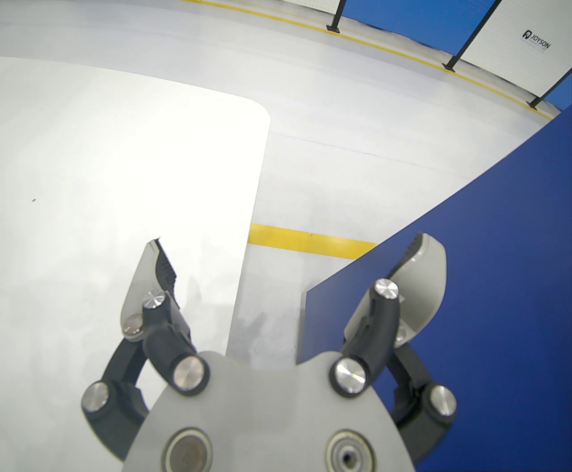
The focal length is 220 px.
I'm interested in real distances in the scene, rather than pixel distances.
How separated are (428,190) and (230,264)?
1438 mm

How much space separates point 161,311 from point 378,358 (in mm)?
75

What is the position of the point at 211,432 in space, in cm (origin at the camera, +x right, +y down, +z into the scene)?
(-1.6, 4.9, 4.7)

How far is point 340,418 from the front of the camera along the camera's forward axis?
0.050 m

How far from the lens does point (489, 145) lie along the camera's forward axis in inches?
66.77

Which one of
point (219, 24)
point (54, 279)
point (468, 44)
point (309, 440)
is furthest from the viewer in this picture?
point (468, 44)

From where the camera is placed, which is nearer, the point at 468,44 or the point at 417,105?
the point at 417,105

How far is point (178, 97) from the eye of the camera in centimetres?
32.5

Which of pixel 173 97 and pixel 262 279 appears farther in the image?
pixel 262 279

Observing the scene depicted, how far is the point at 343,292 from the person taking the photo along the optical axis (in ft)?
1.682

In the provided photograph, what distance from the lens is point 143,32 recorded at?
154.7 cm

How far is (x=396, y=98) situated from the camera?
175.4 centimetres

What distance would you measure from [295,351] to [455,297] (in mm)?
694

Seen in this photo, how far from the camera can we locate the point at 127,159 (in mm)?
252

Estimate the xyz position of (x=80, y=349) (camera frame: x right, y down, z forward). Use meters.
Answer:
(-0.156, 0.098, 0.157)

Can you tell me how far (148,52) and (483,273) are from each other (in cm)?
208.3

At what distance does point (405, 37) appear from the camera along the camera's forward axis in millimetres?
2318
